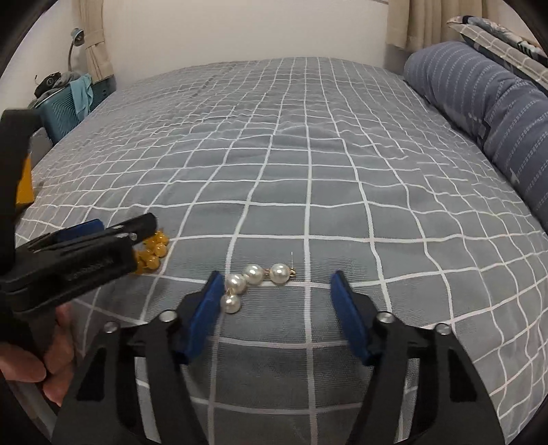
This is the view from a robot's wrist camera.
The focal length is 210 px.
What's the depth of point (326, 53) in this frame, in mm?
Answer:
Approx. 687 mm.
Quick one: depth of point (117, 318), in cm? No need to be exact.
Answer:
Approx. 10 cm.
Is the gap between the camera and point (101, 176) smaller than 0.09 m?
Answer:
No.
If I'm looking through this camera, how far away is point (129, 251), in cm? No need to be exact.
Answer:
Approx. 9 cm.
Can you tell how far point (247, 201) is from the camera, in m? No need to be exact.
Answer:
Approx. 0.18 m.
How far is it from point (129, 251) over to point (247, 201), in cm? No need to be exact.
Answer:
Approx. 11 cm.
